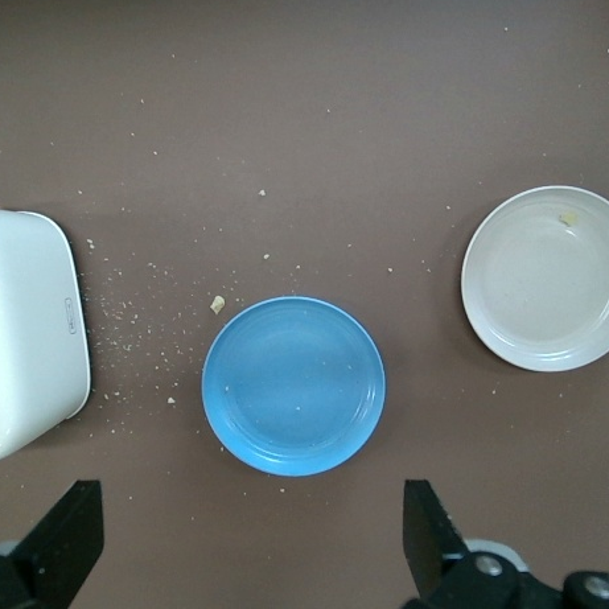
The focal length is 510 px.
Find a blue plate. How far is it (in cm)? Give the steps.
Pixel: (292, 370)
Endpoints: (202, 386), (385, 386)
Apparent size = 385 − 202 = 183 px
Physical size ≈ 19.7 cm
Distance = focal length × physical size ÷ apparent size = 510 × 19.7 ÷ 183 = 54.9 cm
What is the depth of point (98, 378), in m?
0.576
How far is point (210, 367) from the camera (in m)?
0.554
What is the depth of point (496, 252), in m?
0.554
